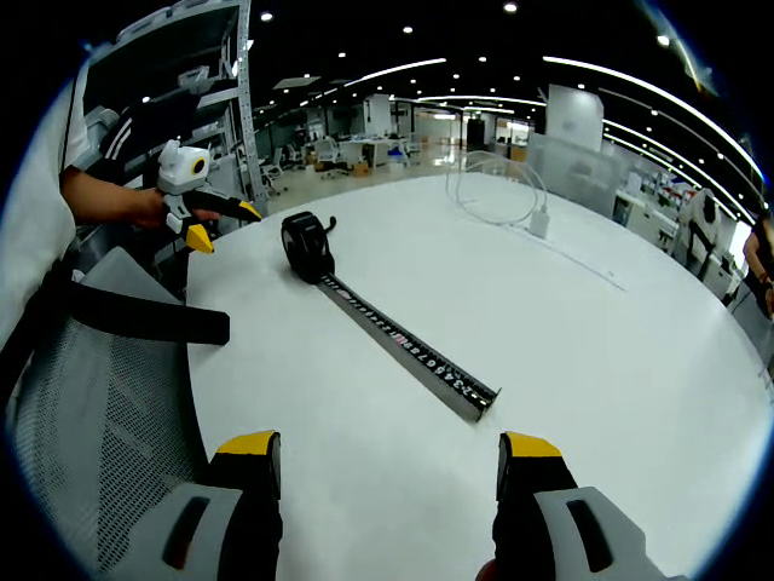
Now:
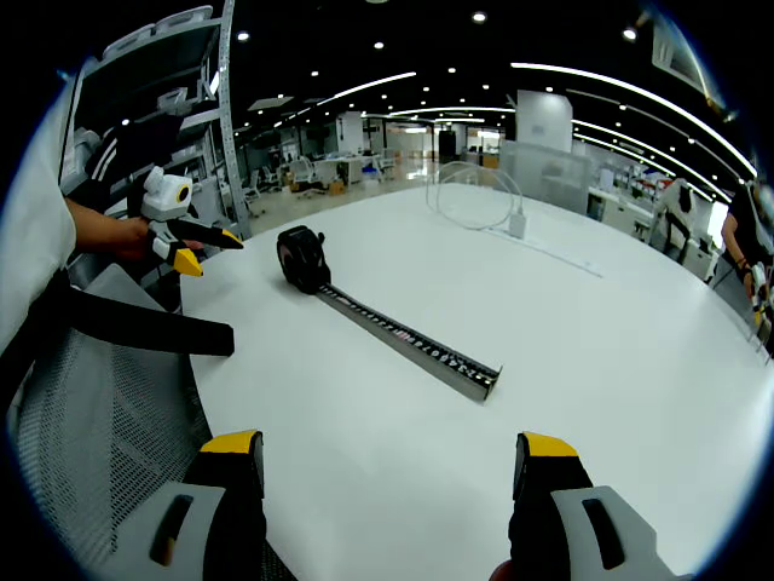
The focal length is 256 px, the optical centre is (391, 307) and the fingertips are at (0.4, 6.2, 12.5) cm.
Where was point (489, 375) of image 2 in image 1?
[485, 395]
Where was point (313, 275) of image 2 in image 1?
[315, 265]
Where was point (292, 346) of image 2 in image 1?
[285, 340]
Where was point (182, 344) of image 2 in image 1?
[177, 333]
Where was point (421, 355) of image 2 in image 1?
[416, 364]
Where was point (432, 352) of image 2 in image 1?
[428, 362]
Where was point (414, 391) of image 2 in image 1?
[404, 403]
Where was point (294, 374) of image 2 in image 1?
[285, 370]
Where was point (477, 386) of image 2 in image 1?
[471, 406]
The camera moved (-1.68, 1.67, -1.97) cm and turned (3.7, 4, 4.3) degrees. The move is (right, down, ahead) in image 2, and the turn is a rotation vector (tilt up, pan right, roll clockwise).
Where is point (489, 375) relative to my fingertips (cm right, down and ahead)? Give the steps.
Same point in image 1: (485, 395)
Lens distortion: small
With the camera's turn undone = (485, 395) rotated by (-3.7, -4, -4.3) degrees = (474, 405)
Parallax in y = 405 - 375 = 30 px
Pixels from centre = 405 - 307 = 98 px
Depth = (focal length * move down - pixels from centre * move ahead) / parallax = (256 * 1.67 - 98 * (-1.97)) / 30 = (427.52 - (-193.06)) / 30 = 620.58 / 30 = 20.7 cm
Right of the camera ~ 8.5 cm
Down from the camera ~ 5.9 cm
Offset = (right, down, depth) - fingertips = (8.5, 5.9, 20.7) - (0.4, 6.2, 12.5) = (8.1, -0.3, 8.2) cm
Between the fingers? no
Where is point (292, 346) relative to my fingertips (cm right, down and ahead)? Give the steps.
Same point in image 1: (285, 340)
Lens distortion: small
With the camera's turn undone = (285, 340) rotated by (-3.7, -4, -4.3) degrees = (266, 367)
Parallax in x = 266 - 292 = -26 px
Pixels from centre = 266 - 391 = -125 px
Depth = (focal length * move right - pixels from centre * move ahead) / parallax = (256 * (-1.68) - (-125) * (-1.97)) / (-26) = (-430.08 - 246.25) / (-26) = -676.33 / (-26) = 26.0 cm
Right of the camera ~ -10.8 cm
Down from the camera ~ 4.2 cm
Offset = (right, down, depth) - fingertips = (-10.8, 4.2, 26.0) - (0.4, 6.2, 12.5) = (-11.2, -2.0, 13.5) cm
Between the fingers? no
